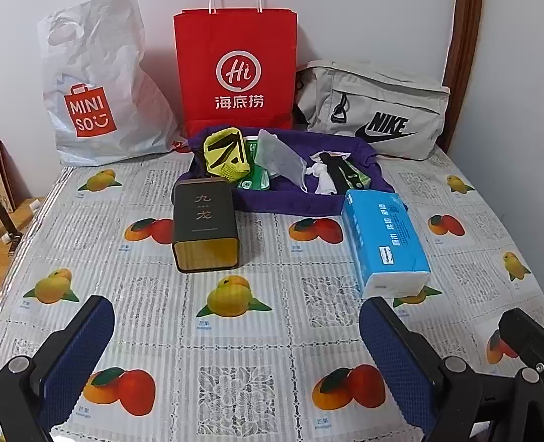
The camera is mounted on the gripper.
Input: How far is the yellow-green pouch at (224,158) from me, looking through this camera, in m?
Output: About 0.501 metres
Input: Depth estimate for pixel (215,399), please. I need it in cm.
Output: About 27.5 centimetres
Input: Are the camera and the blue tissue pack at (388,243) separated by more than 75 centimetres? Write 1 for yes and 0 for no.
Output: 0
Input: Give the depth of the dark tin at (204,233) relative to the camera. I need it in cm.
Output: About 36.0 centimetres
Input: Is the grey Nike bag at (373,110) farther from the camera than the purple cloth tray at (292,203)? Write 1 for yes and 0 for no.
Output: 1
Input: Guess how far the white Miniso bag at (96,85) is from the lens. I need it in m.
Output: About 0.414 metres
